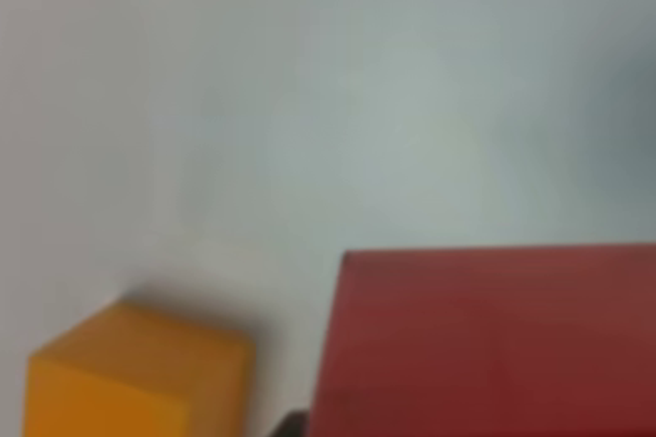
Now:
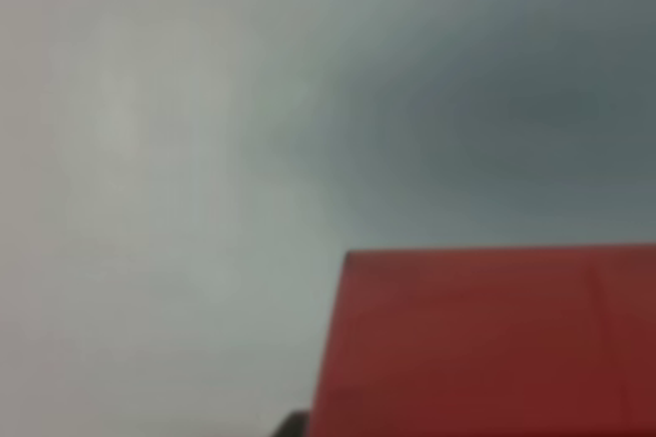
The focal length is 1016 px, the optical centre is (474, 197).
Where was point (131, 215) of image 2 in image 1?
[77, 83]
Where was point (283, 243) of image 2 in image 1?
[197, 113]
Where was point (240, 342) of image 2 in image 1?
[164, 199]
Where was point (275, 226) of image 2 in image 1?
[190, 98]
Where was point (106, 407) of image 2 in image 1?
[61, 249]
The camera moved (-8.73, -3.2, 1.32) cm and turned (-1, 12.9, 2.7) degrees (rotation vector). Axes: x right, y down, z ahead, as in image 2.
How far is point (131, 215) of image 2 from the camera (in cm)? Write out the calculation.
Match in image 1: (77, 83)
Lens distortion: small
Without the rotation = (77, 83) rotated by (1, -12.9, -2.7) degrees = (-225, 76)
Parallax in x = -225 - 131 = -356 px
Pixels from centre = -225 - 474 = -699 px
Depth = (focal length · move right - pixels from centre · move ahead) / parallax = (1016 · (-8.73) - (-699) · 1.32) / (-356) = (-8869.68 - (-922.68)) / (-356) = -7947 / (-356) = 22.3 cm
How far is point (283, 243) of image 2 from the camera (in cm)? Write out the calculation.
Match in image 1: (197, 113)
Lens distortion: small
Without the rotation = (197, 113) rotated by (1, -12.9, -2.7) degrees = (-75, 106)
Parallax in x = -75 - 283 = -358 px
Pixels from centre = -75 - 474 = -549 px
Depth = (focal length · move right - pixels from centre · move ahead) / parallax = (1016 · (-8.73) - (-549) · 1.32) / (-358) = (-8869.68 - (-724.68)) / (-358) = -8145 / (-358) = 22.8 cm
